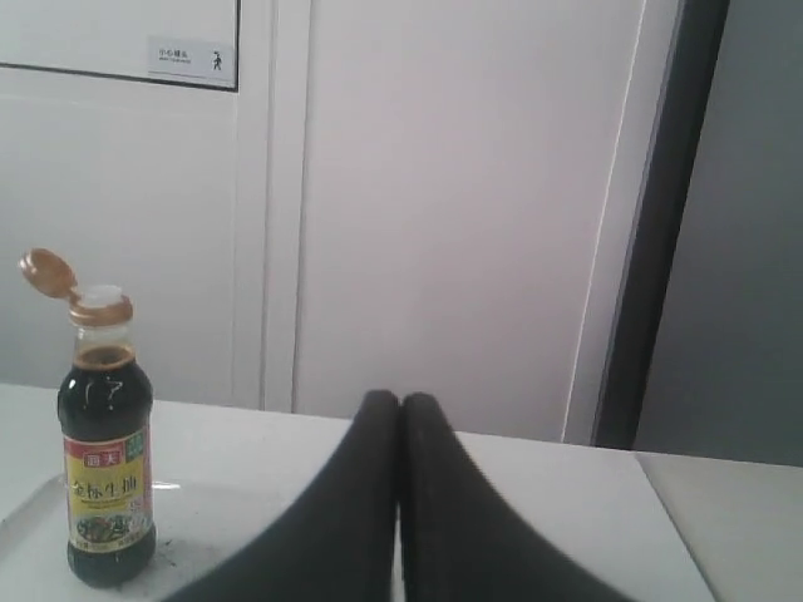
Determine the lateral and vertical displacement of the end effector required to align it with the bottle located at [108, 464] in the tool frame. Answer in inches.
8.4 inches left, 8.8 inches down
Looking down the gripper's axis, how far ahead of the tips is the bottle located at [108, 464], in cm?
approx. 28.8 centimetres
